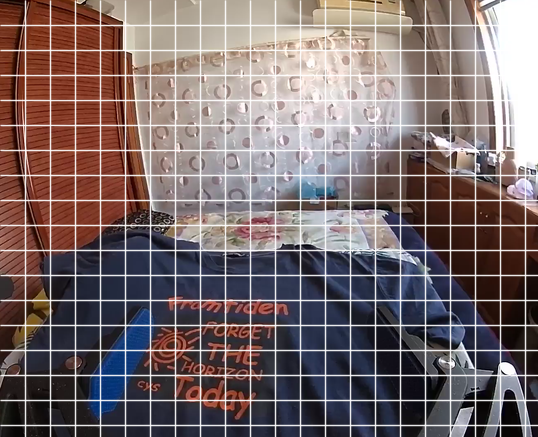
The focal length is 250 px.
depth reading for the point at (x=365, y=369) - 22 centimeters.
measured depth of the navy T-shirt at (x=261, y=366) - 25 centimeters.
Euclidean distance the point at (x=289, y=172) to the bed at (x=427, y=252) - 141 centimeters.
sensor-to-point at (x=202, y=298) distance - 38 centimeters.
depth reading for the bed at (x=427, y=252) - 92 centimeters.
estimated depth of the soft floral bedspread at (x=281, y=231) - 127 centimeters.
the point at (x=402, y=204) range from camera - 209 centimeters.
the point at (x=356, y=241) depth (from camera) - 109 centimeters.
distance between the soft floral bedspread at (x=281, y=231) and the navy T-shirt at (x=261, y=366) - 103 centimeters.
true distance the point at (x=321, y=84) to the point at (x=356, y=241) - 143 centimeters.
